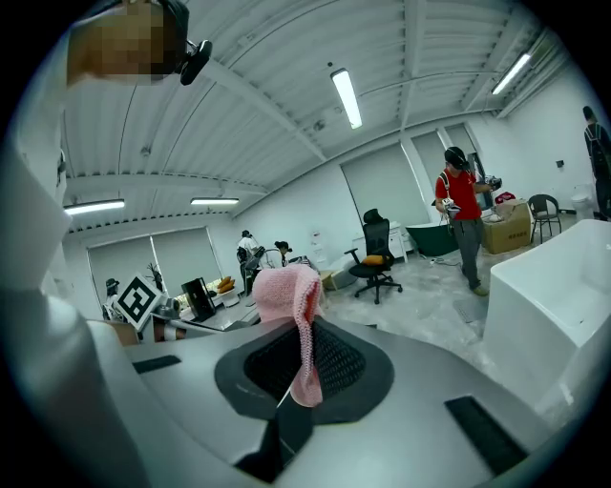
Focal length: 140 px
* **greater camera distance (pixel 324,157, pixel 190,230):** pixel 190,230
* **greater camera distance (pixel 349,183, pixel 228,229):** pixel 228,229
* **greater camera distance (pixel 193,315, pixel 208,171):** pixel 193,315
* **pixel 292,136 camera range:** 7.1 ft
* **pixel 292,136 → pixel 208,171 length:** 5.4 ft
